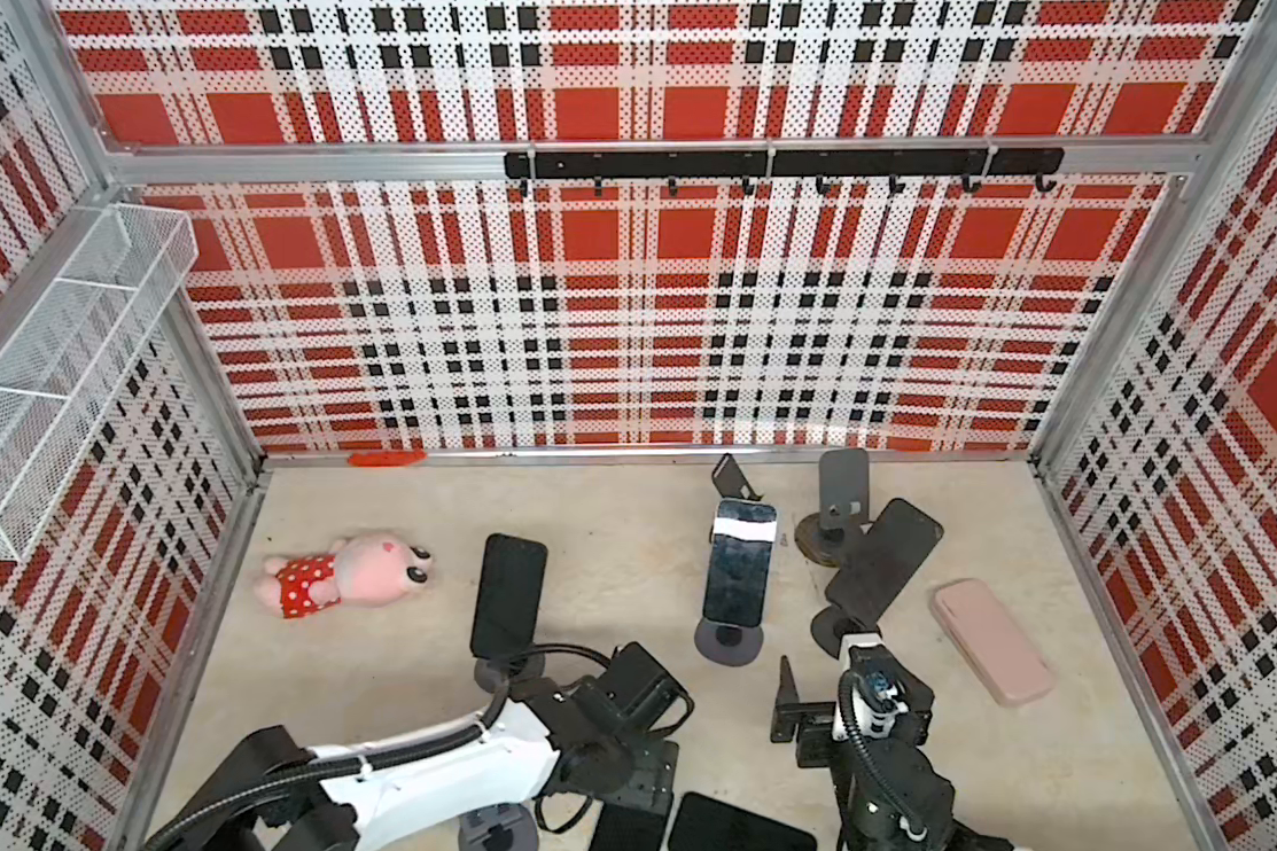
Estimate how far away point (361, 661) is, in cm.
101.2
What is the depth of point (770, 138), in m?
0.91
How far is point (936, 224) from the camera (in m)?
1.00
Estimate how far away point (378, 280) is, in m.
1.05
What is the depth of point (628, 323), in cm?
112.1
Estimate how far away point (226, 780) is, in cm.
47.3
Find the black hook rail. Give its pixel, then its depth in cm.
(819, 164), 89.5 cm
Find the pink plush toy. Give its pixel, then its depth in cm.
(366, 568), 100.1 cm
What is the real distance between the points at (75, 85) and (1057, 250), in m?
1.10
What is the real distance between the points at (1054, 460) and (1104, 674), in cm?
37.0
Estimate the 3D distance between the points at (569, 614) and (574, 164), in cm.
52.3
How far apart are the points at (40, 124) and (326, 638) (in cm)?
61.4
